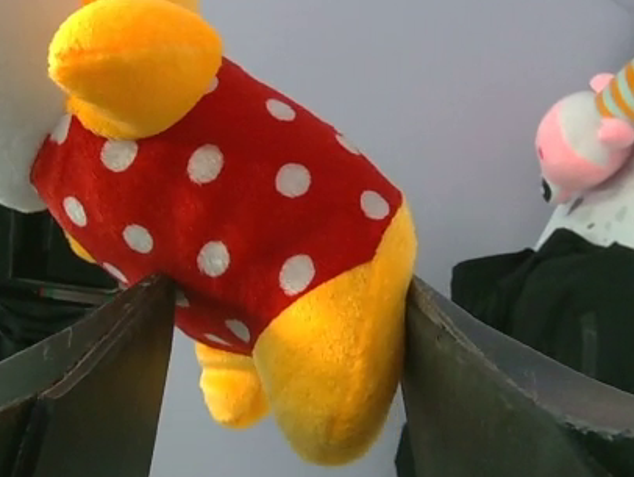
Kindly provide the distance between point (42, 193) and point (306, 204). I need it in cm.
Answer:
6.9 cm.
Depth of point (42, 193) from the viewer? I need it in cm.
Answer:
14.6 cm.
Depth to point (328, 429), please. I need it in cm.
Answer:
11.8 cm.
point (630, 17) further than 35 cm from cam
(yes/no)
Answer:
Yes.
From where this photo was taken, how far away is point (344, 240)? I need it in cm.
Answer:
12.1 cm.
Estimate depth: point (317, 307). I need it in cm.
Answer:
12.0 cm.
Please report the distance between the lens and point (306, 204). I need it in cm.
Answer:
12.2 cm.
